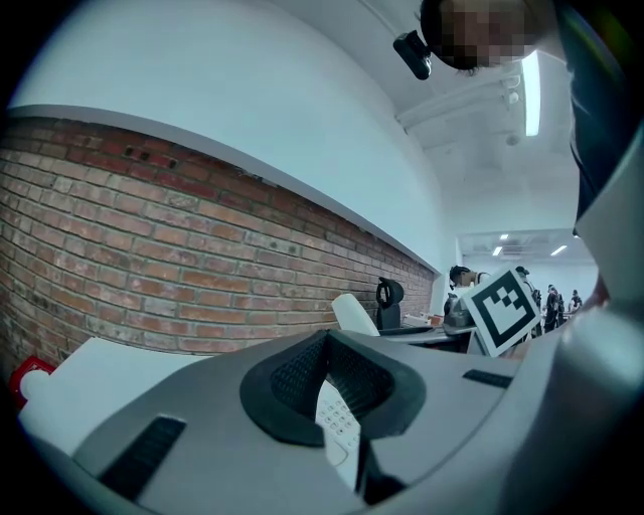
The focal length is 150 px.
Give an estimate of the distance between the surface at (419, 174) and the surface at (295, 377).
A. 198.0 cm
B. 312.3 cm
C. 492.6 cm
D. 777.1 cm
A
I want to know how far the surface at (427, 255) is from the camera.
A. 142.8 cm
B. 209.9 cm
A
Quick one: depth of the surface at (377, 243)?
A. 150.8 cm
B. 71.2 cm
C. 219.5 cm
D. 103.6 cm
D
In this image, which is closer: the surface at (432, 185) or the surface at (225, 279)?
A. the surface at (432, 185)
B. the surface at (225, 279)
B
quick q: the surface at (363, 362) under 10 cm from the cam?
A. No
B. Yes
B
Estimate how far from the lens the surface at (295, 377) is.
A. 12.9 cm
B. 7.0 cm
B
